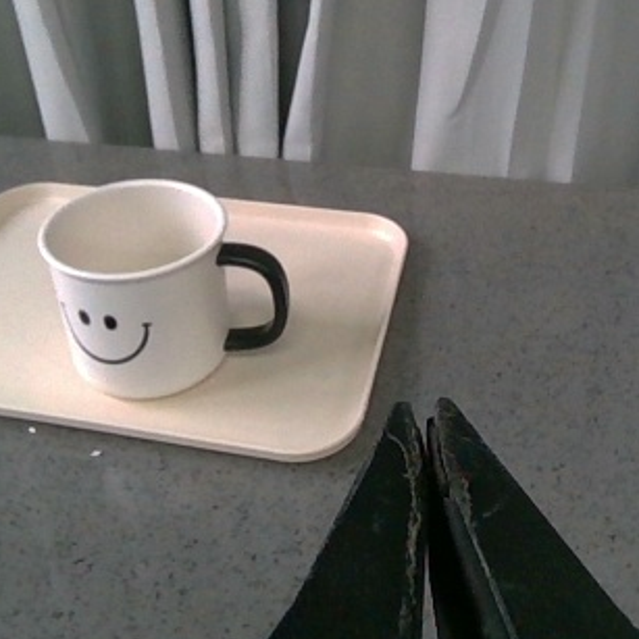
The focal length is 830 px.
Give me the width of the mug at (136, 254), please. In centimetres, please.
approximately 10.8 centimetres
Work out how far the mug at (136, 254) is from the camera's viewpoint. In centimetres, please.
approximately 47.3 centimetres
